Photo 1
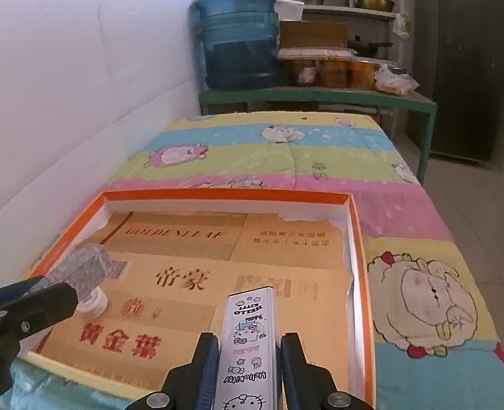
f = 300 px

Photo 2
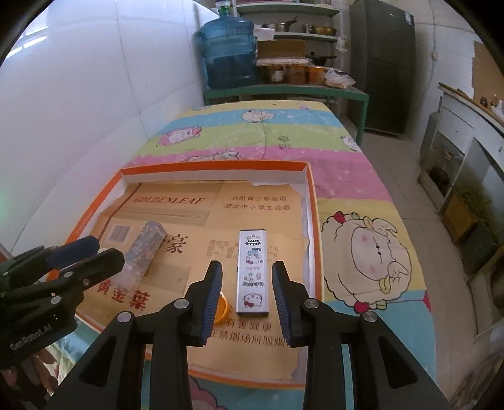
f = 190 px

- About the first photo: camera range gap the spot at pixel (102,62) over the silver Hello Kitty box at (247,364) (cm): 36
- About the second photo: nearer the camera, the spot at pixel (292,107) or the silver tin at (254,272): silver tin at (254,272)
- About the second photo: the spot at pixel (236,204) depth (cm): 23
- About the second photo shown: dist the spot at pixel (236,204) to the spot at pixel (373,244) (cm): 16
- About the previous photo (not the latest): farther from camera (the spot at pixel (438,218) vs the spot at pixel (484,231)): spot at pixel (484,231)
